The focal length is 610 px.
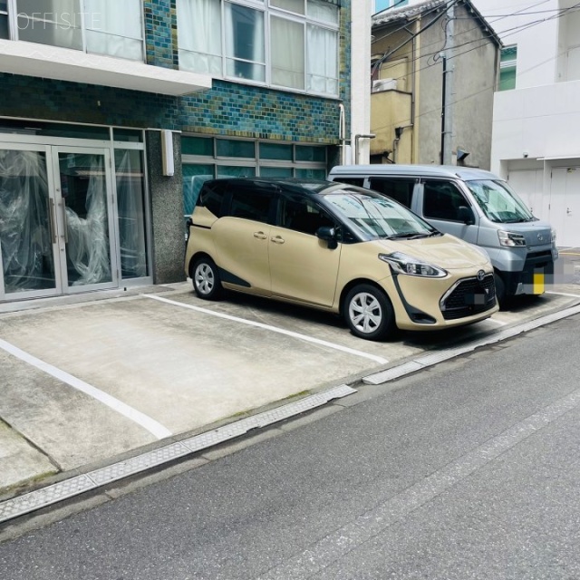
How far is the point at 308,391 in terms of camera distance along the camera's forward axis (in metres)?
5.59

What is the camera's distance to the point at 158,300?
9438 mm

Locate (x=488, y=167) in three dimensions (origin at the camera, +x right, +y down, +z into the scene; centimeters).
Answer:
(773, -480, 2362)

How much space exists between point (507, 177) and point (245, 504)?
18425 millimetres

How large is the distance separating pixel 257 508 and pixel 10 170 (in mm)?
7209

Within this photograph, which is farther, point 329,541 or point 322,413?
point 322,413

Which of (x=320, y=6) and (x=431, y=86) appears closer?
(x=320, y=6)

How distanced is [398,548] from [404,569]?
170mm

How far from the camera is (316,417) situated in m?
5.03

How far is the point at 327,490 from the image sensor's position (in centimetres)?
373

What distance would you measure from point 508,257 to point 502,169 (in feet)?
39.5

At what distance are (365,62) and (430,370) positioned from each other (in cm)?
984

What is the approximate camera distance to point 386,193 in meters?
10.0

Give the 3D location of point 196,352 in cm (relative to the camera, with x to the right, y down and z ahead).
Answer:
(-103, 69, 664)

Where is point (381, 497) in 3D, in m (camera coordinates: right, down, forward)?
(0.55, 1.24, 3.62)

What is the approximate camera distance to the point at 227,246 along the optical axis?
8727 millimetres

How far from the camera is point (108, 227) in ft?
32.7

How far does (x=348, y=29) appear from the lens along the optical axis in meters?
13.6

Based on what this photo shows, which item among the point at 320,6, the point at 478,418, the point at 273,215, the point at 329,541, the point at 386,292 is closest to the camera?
the point at 329,541

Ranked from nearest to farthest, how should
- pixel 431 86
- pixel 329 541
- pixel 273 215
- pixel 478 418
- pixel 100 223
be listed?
pixel 329 541
pixel 478 418
pixel 273 215
pixel 100 223
pixel 431 86

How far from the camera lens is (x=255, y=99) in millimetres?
11891

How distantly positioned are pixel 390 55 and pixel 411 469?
1852cm
